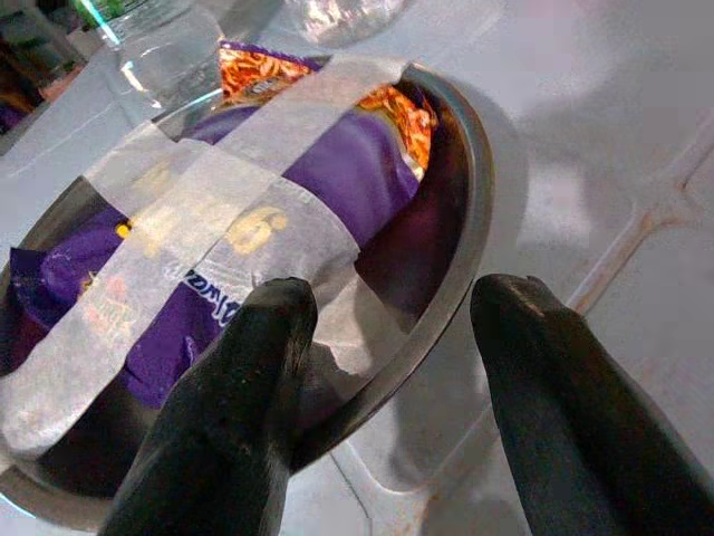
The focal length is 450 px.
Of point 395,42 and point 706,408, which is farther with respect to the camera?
point 395,42

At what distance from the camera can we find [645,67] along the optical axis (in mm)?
148

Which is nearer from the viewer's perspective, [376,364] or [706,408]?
[706,408]

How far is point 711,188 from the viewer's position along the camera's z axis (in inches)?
4.44

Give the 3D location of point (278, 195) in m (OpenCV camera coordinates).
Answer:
(-0.021, -0.018, 0.122)

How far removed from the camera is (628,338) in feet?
0.309

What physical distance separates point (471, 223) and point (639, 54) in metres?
0.100

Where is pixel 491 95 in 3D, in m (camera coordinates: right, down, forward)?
(0.050, -0.062, 0.167)

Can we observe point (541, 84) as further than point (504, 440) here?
Yes

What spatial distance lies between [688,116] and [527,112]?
46mm

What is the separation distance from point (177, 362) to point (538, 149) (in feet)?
0.400

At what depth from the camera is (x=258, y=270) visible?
0.388ft

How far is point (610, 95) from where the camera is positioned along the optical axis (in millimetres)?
145

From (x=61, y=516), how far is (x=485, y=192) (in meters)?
0.129

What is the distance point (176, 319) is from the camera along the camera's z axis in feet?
0.382

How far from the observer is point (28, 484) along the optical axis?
114mm

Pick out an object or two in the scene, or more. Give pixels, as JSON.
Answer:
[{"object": "bowl", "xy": [462, 201]}]

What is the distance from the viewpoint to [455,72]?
0.186 meters
